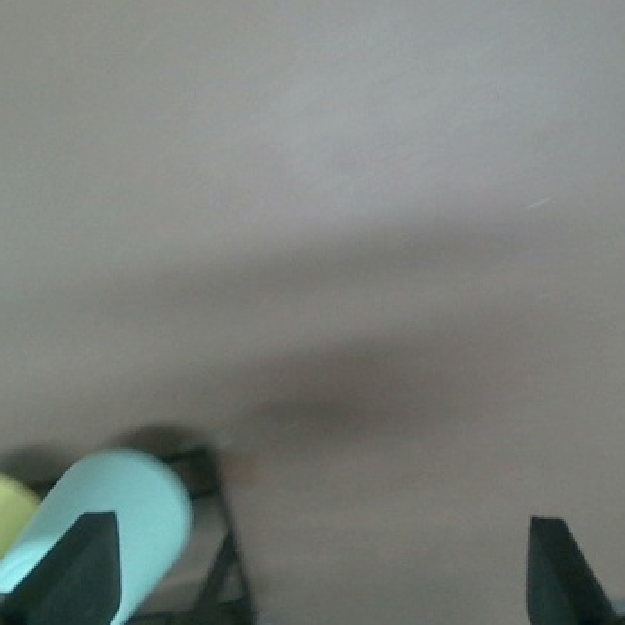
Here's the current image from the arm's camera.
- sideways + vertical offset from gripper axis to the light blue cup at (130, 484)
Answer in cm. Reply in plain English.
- Move 11.1 cm to the left and 6.3 cm down.
